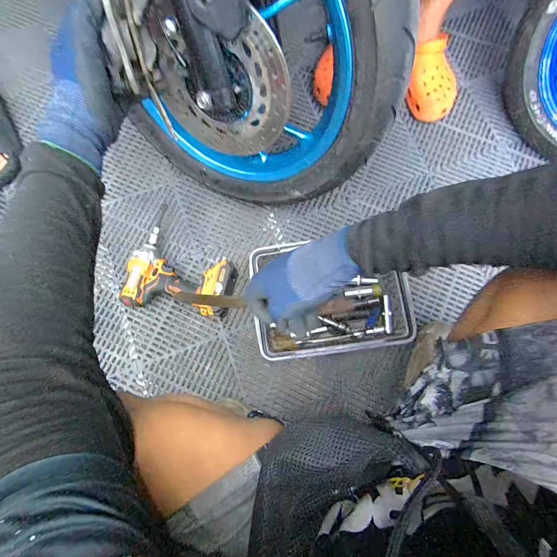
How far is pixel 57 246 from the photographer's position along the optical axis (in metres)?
0.253

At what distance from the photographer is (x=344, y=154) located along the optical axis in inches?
19.32

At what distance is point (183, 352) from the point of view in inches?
26.60

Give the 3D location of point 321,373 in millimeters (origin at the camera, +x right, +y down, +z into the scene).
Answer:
(94, 208, 662)

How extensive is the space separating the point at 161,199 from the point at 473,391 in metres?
0.731

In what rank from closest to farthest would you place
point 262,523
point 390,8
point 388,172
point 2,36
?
point 262,523 < point 390,8 < point 388,172 < point 2,36

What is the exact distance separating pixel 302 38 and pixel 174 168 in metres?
0.459

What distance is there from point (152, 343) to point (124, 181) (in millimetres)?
414

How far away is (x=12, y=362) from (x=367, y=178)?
0.751m

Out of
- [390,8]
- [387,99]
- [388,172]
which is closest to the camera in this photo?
[390,8]

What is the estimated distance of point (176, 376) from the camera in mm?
664

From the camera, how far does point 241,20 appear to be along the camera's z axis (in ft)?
1.127

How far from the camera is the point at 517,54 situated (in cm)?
67.2

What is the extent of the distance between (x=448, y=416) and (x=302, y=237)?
0.475 meters

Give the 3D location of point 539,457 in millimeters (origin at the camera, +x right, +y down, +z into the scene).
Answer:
(267, 183, 309)

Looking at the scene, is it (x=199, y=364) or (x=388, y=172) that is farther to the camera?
(x=388, y=172)

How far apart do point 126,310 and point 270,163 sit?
460 mm

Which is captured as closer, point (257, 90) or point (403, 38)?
point (403, 38)

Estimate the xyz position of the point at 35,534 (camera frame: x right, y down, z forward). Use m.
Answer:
(-0.122, 0.128, 0.148)

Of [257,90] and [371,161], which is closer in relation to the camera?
[257,90]

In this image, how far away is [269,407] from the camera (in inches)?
25.47

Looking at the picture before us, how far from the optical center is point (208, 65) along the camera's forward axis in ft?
1.290

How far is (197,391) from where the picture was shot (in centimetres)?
65.6
